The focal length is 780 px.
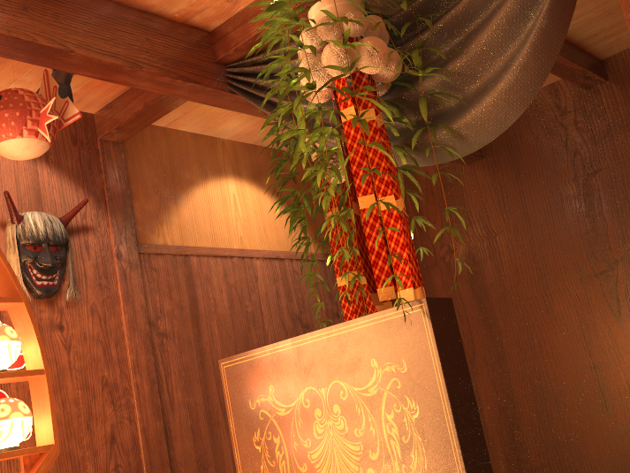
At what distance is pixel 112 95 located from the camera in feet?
11.3

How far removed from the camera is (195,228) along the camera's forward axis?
3.82 m

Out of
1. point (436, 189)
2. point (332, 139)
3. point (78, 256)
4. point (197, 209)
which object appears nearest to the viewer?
point (332, 139)

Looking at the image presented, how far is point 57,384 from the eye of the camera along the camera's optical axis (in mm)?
3066

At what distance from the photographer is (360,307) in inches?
125

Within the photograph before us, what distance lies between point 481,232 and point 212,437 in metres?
1.97

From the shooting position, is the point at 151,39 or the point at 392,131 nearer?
the point at 392,131

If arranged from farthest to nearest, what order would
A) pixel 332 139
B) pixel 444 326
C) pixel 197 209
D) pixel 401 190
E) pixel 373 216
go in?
pixel 197 209, pixel 332 139, pixel 401 190, pixel 373 216, pixel 444 326

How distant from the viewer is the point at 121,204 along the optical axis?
11.6ft

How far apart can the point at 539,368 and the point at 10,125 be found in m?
3.06

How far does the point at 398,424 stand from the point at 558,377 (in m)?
2.31

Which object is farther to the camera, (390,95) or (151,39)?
(151,39)

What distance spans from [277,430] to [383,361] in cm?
45

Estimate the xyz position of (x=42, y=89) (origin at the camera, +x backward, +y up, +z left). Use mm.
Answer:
(-2467, 454, 840)

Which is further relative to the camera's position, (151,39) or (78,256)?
(78,256)

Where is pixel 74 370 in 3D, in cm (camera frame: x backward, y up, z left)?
(-313, -53, 94)

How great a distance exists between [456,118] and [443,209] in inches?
93.5

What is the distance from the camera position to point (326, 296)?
4.38m

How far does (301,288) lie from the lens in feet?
14.0

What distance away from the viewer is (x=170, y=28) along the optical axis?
115 inches

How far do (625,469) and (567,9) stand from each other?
2634mm

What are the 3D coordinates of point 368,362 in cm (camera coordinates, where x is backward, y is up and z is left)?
(-219, -35, -15)

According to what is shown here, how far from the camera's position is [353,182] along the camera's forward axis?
2421 millimetres
